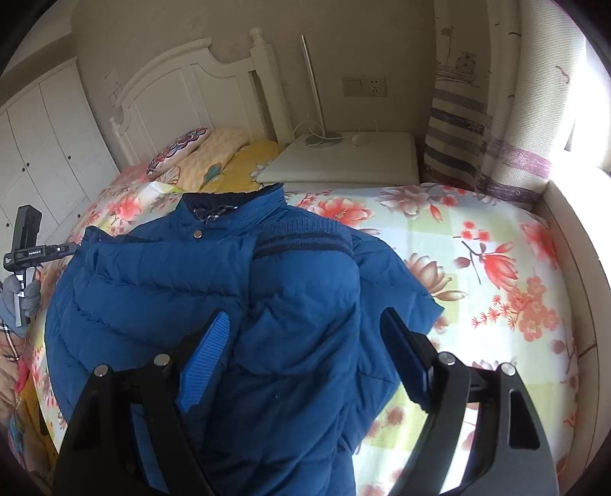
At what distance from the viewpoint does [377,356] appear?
0.439 feet

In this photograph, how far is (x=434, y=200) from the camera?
0.899 ft

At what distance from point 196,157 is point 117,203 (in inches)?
18.32

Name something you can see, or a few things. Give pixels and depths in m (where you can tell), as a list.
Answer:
- bedspread [496,267]: 0.185 m
- navy ribbed collar [229,197]: 0.310 m
- blue quilted jacket [214,305]

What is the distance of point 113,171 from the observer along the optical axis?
56.58 inches

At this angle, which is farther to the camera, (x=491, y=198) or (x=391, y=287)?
(x=491, y=198)

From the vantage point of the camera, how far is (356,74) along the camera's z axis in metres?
0.676

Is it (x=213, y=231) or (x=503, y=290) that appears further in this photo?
(x=213, y=231)

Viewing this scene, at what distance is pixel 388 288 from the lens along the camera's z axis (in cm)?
17.2

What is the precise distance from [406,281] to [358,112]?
2.784 ft

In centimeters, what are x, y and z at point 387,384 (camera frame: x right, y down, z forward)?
(5.1, 8.3, 12.3)

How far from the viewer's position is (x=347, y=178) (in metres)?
0.642

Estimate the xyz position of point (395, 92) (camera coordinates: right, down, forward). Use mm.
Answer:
(339, -592, 679)

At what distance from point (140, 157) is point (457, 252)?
1.865 meters

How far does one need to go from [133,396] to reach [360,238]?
0.202m

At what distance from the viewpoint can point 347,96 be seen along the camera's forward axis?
0.753 meters

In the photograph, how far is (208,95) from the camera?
0.872 m

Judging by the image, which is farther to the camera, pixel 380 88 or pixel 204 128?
pixel 204 128
